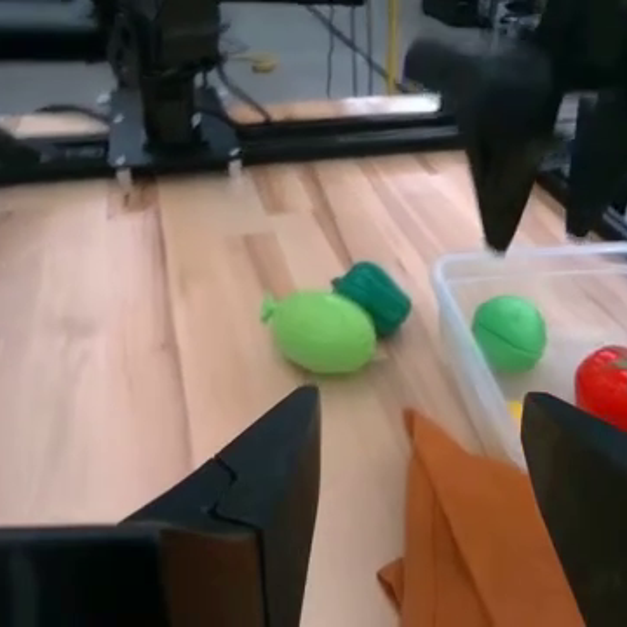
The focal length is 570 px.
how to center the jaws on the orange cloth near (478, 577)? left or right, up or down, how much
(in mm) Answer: 36 mm to the right and 124 mm down should do it.
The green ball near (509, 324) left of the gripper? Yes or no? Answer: No.
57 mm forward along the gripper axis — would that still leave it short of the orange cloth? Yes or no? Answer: Yes.
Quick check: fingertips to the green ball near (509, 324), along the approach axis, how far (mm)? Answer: Close to 234 mm.
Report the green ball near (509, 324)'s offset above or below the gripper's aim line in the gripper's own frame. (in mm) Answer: The up/down move of the end effector in its own frame that lines it up with the green ball near (509, 324) is 72 mm down.
